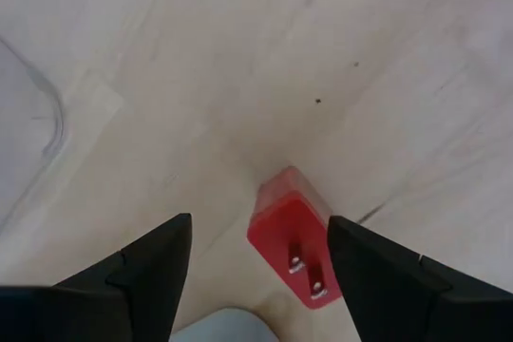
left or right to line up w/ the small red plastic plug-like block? right
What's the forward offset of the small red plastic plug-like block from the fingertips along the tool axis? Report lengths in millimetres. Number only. 16
